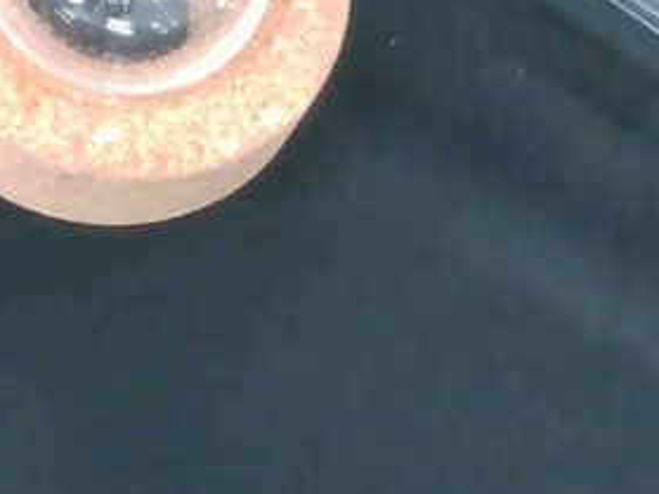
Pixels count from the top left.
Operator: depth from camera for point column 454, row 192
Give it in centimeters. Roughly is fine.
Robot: 28 cm
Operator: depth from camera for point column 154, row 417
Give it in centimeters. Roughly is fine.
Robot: 26 cm
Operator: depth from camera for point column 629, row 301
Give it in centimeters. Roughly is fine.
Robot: 29 cm
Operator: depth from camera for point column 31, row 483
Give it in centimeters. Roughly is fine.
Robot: 25 cm
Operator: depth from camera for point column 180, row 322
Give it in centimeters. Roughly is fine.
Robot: 26 cm
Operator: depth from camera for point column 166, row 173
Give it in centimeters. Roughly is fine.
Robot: 24 cm
